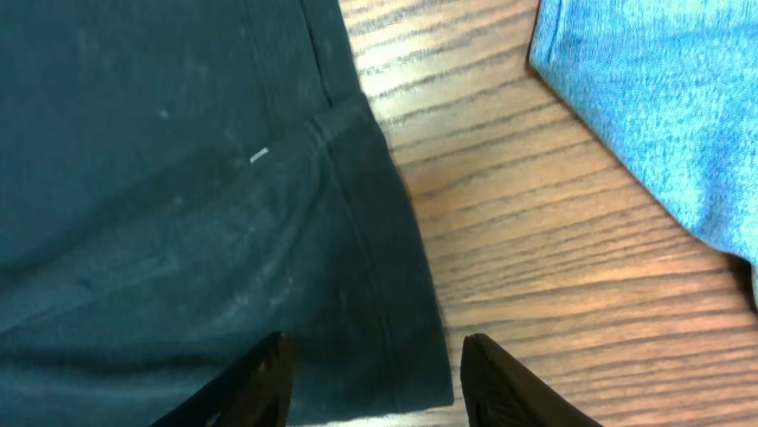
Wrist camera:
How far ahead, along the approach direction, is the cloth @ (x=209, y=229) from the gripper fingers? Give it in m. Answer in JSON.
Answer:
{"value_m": 0.068}
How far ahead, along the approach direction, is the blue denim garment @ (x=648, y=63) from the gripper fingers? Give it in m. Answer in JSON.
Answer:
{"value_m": 0.067}
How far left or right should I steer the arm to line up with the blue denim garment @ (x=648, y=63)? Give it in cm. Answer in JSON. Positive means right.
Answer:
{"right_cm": 9.2}
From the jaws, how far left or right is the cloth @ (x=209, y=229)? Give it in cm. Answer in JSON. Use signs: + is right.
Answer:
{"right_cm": -6.9}
